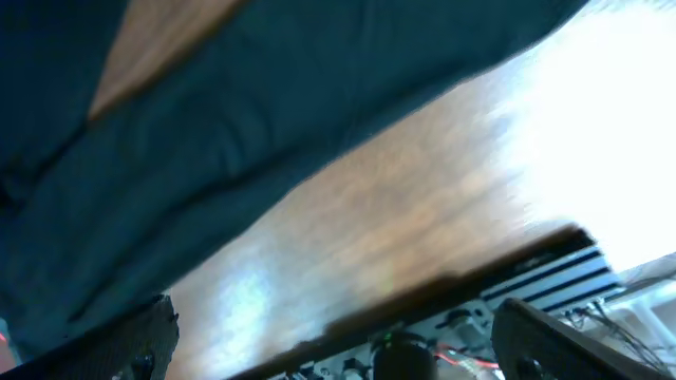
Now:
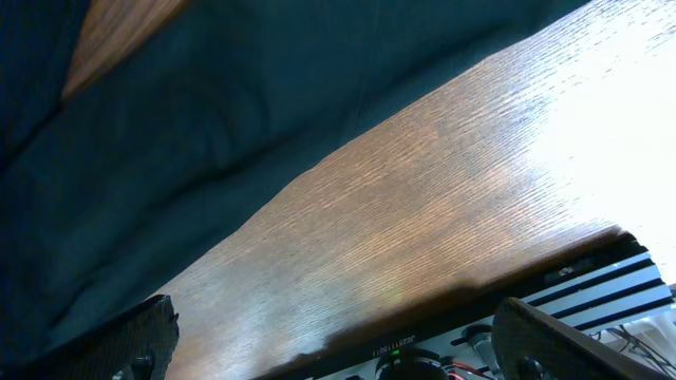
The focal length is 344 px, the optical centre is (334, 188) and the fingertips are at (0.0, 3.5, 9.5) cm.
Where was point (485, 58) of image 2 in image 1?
[458, 86]
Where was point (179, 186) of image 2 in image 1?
[193, 193]
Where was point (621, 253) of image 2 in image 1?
[576, 246]
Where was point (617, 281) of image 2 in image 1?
[573, 269]
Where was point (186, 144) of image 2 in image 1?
[200, 156]
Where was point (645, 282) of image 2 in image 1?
[596, 270]
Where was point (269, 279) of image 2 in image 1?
[274, 274]
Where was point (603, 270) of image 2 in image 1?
[562, 261]
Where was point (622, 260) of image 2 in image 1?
[577, 251]
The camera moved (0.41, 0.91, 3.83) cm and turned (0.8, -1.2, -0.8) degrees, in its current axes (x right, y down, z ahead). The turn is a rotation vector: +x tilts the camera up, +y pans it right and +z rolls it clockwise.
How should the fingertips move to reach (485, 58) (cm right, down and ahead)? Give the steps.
In image 1: (458, 86)
Lens distortion: small
With the camera's turn undone = (458, 86) rotated by (-0.8, 1.2, 0.8) degrees = (467, 92)
Parallax in y = 92 − 58 = 34 px
Pixels from centre = 92 − 188 = -96 px
Depth = (focal length × move down − pixels from centre × move ahead) / parallax = (344 × 0.91 − (-96) × 3.83) / 34 = (313.04 − (-367.68)) / 34 = 680.72 / 34 = 20.0 cm
Right of the camera = (x − centre x) × depth / focal length = (485 − 334) × 20.0 / 344 = 8.8 cm
Down from the camera = (y − centre y) × depth / focal length = (58 − 188) × 20.0 / 344 = -7.6 cm
Offset = (right, down, depth) − fingertips = (8.8, -7.6, 20.0) − (0.0, 3.5, 9.5) = (8.8, -11.1, 10.5) cm
Between the fingers? no
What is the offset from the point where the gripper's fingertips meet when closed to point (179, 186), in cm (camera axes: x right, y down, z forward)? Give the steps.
In image 1: (193, 193)
Lens distortion: small
With the camera's turn undone = (193, 193) rotated by (-0.8, 1.2, 0.8) degrees = (201, 196)
Parallax in x = 201 − 179 = 22 px
Pixels from centre = 201 − 334 = -133 px
Depth = (focal length × move right − pixels from centre × move ahead) / parallax = (344 × 0.41 − (-133) × 3.83) / 22 = (141.04 − (-509.39)) / 22 = 650.43 / 22 = 29.6 cm
Right of the camera ≈ -13.5 cm
Down from the camera ≈ -0.2 cm
Offset = (right, down, depth) − fingertips = (-13.5, -0.2, 29.6) − (0.0, 3.5, 9.5) = (-13.5, -3.7, 20.1) cm
Between the fingers? no
